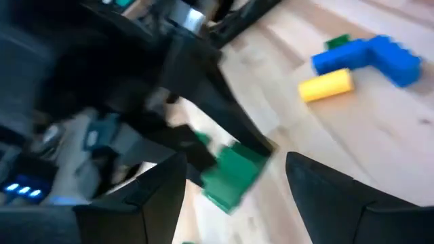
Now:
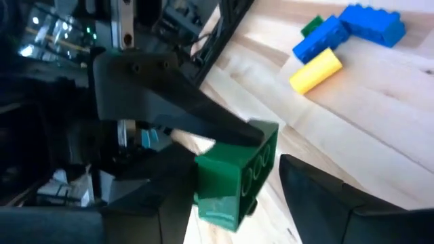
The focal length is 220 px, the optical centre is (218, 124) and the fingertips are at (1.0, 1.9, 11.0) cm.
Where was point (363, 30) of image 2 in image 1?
[382, 62]
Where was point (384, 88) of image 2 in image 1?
[381, 122]
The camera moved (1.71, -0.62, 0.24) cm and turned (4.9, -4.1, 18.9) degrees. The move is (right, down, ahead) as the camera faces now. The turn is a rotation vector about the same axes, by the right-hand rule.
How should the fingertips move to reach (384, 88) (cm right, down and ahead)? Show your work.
Match in image 1: (381, 122)
Lens distortion: small
With the camera's turn undone = (381, 122) rotated by (-4.9, 4.1, -18.9) degrees = (398, 83)
Parallax in x = 398 − 384 = 14 px
Pixels from centre = 398 − 218 = 180 px
Depth = (focal length × move right − pixels from centre × move ahead) / parallax = (220 × 1.71 − 180 × 0.24) / 14 = (376.2 − 43.2) / 14 = 333 / 14 = 23.8 cm
Right of the camera = (x − centre x) × depth / focal length = (384 − 218) × 23.8 / 220 = 18.0 cm
Down from the camera = (y − centre y) × depth / focal length = (88 − 124) × 23.8 / 220 = -3.9 cm
Offset = (right, down, depth) − fingertips = (18.0, -3.9, 23.8) − (1.0, 1.9, 11.0) = (17.0, -5.8, 12.8) cm
If I closed now, would that point be between the fingertips? no
